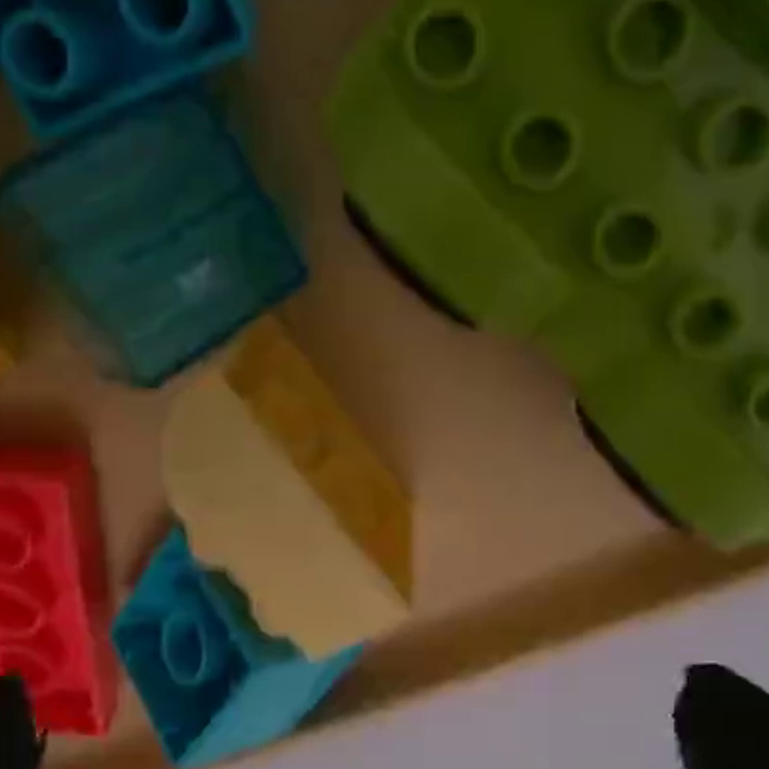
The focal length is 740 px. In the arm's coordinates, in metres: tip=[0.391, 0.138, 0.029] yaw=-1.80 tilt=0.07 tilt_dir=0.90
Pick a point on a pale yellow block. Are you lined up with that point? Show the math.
Pale yellow block: at (287, 504)
Where the gripper would land: (367, 614)
Offset right in the image ≈ -0.012 m
Offset up in the image ≈ 0.019 m
Image right, in the arm's axes = (cos(yaw), sin(yaw)) = (cos(-1.80), sin(-1.80)) = (-0.227, -0.974)
Image up, in the arm's axes = (-sin(yaw), cos(yaw)) = (0.974, -0.227)
Move = offset right * image right + offset up * image up = -0.012 * (-0.227, -0.974) + 0.019 * (0.974, -0.227) = (0.021, 0.007) m
Goal = tip + move = (0.391, 0.138) + (0.021, 0.007) = (0.412, 0.145) m
Length of the move = sqrt(0.021^2 + 0.007^2) = 0.022 m
Lined up (within 0.02 m)? 0.022 >= 0.02, so no
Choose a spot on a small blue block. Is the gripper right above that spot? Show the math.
Small blue block: at (223, 688)
Where the gripper would land: (367, 614)
Offset right in the image ≈ -0.027 m
Offset up in the image ≈ -0.026 m
Image right, in the arm's axes = (cos(yaw), sin(yaw)) = (cos(-1.80), sin(-1.80)) = (-0.227, -0.974)
Image up, in the arm's axes = (-sin(yaw), cos(yaw)) = (0.974, -0.227)
Move = offset right * image right + offset up * image up = -0.027 * (-0.227, -0.974) + (-0.026) * (0.974, -0.227) = (-0.019, 0.032) m
Goal = tip + move = (0.391, 0.138) + (-0.019, 0.032) = (0.372, 0.170) m
Length of the move = sqrt((-0.019)^2 + 0.032^2) = 0.037 m
Lined up (within 0.02 m)? 0.037 >= 0.02, so no
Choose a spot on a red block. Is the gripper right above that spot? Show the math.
Red block: at (0, 519)
Where the gripper would land: (367, 614)
Offset right in the image ≈ -0.066 m
Offset up in the image ≈ 0.003 m
Image right, in the arm's axes = (cos(yaw), sin(yaw)) = (cos(-1.80), sin(-1.80)) = (-0.227, -0.974)
Image up, in the arm's axes = (-sin(yaw), cos(yaw)) = (0.974, -0.227)
Move = offset right * image right + offset up * image up = -0.066 * (-0.227, -0.974) + 0.003 * (0.974, -0.227) = (0.018, 0.064) m
Goal = tip + move = (0.391, 0.138) + (0.018, 0.064) = (0.409, 0.202) m
Length of the move = sqrt(0.018^2 + 0.064^2) = 0.066 m
Lined up (within 0.02 m)? 0.066 >= 0.02, so no
